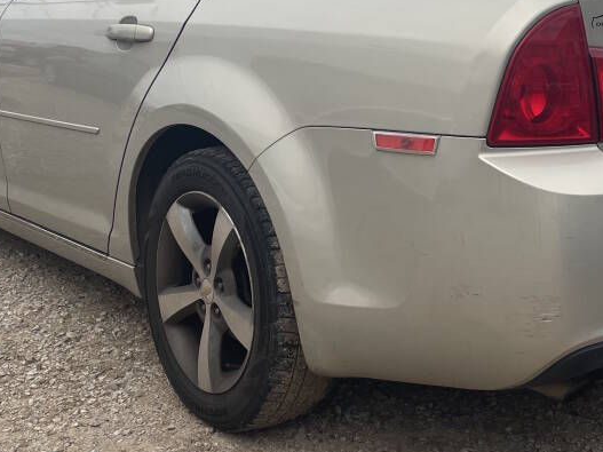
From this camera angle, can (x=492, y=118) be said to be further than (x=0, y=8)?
No

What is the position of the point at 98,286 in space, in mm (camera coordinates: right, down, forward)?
(-747, 223, 4521)

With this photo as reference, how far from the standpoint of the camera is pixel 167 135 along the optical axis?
325 cm

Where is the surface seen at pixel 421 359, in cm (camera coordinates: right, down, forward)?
(27, 29, 262)

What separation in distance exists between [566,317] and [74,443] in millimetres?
1496

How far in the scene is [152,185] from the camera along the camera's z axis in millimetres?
3415

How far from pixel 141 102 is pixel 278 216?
2.31 ft

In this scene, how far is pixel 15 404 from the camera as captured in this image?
3.52 meters

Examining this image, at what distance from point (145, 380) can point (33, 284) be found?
112cm

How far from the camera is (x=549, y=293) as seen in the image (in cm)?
234

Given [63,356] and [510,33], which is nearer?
[510,33]

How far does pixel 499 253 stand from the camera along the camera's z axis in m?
2.38

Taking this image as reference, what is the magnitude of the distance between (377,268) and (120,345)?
60.2 inches

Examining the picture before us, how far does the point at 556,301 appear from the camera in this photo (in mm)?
2344

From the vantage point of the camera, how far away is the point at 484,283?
2.41 meters

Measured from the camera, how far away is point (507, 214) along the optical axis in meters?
2.35

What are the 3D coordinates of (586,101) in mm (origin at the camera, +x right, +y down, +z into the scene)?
(582, -255, 2389)

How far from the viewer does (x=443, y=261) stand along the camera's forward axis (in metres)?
2.47

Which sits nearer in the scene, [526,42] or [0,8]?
[526,42]

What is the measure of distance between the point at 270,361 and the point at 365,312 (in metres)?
0.38

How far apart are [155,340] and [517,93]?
1.47m
